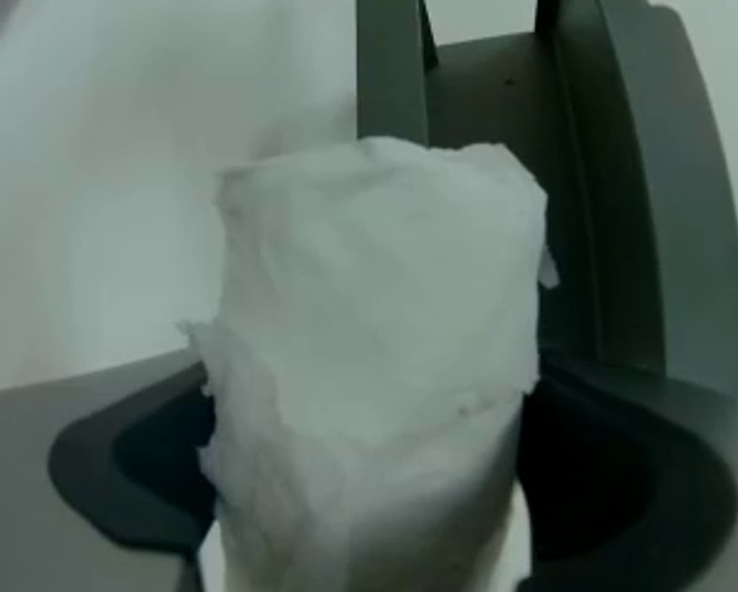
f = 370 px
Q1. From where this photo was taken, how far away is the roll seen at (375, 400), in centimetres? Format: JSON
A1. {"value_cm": 8.1}

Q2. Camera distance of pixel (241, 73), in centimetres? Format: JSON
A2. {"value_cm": 19.7}

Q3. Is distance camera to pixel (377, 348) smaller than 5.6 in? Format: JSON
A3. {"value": true}

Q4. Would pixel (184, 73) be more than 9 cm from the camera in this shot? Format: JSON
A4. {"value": true}

